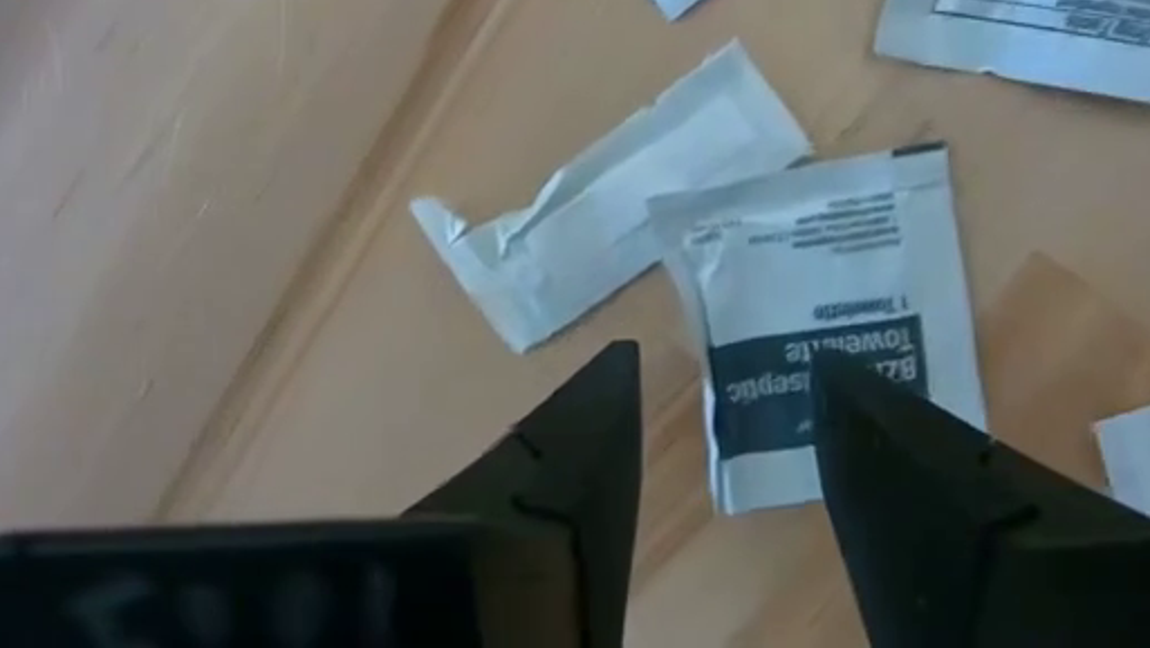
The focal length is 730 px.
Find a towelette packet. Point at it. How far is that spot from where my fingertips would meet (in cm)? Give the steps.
Where the fingertips would meet: at (734, 377), depth ≈ 11.0 cm
Towelette packet: at (826, 326), depth ≈ 12.0 cm
Ahead = object depth - fingertip depth = 12.0 - 11.0 = 1.0 cm
Right of the fingertips ≈ 1.6 cm
Down from the fingertips ≈ -0.7 cm
Total distance = √(ahead² + right² + down²) = √(1.0² + 1.6² + (-0.7)²) = 2.0 cm
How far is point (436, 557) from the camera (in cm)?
3.5
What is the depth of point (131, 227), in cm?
12.7
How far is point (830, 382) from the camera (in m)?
0.096
